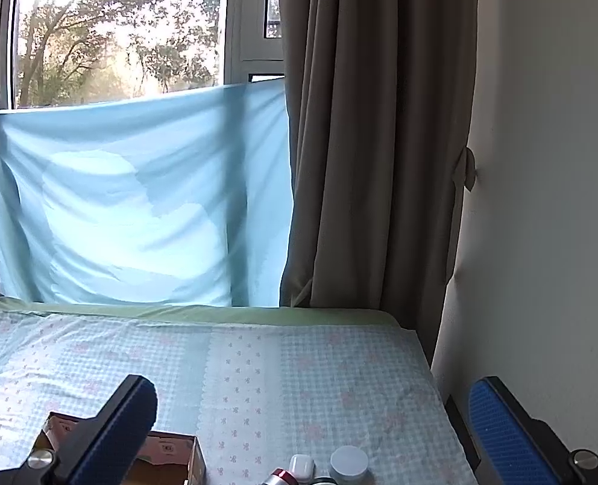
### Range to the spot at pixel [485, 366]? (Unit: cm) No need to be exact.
around 78 cm

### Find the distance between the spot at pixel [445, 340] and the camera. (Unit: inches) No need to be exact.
around 40 in

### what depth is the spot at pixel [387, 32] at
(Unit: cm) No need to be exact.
around 76 cm

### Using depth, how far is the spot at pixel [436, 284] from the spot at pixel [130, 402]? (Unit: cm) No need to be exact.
around 100 cm

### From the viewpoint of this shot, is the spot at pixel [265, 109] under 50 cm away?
nope

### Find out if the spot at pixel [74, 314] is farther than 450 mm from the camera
yep

